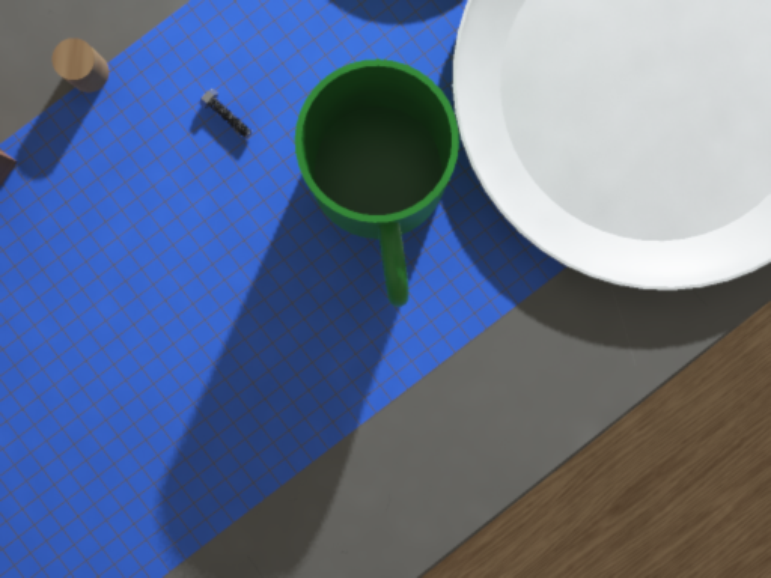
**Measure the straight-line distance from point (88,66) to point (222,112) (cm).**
6.9 centimetres

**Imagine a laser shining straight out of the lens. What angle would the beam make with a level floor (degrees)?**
88°

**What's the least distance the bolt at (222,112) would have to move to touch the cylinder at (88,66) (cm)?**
5.0 centimetres

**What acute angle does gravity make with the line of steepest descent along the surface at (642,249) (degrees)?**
67°

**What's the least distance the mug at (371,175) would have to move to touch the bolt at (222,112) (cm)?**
3.2 centimetres

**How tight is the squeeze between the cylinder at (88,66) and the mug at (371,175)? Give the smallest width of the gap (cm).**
11.3 centimetres

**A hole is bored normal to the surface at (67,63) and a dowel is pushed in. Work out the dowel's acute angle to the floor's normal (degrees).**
0°

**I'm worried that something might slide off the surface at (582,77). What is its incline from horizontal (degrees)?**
0°

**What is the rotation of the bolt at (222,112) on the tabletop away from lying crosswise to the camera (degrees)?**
43°

